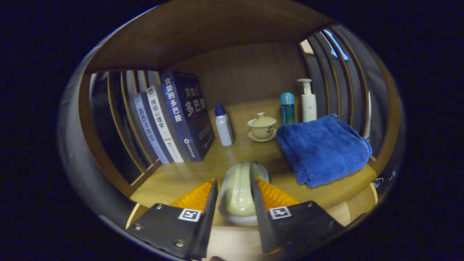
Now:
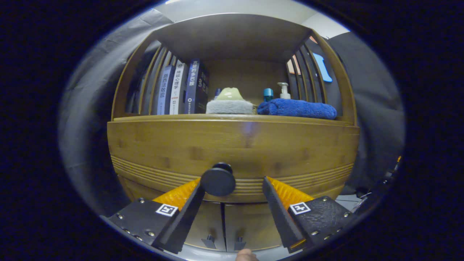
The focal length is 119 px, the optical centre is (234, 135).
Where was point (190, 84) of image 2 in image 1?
[176, 119]
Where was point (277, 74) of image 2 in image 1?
[290, 57]
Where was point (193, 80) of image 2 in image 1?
[177, 112]
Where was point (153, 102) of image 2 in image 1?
[146, 148]
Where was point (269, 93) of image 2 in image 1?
[289, 100]
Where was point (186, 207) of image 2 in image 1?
on the gripper
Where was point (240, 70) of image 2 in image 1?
[238, 62]
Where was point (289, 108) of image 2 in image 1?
[324, 181]
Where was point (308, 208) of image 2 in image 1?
on the gripper
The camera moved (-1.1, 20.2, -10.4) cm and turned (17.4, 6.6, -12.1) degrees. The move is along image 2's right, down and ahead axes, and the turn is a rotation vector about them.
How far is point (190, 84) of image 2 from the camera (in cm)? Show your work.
Same point in image 1: (176, 119)
Lens distortion: too large to triangulate
Depth by eye ≈ 35.0 cm
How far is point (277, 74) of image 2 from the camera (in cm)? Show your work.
Same point in image 1: (290, 57)
Lens distortion: too large to triangulate
Depth by eye ≈ 50.4 cm
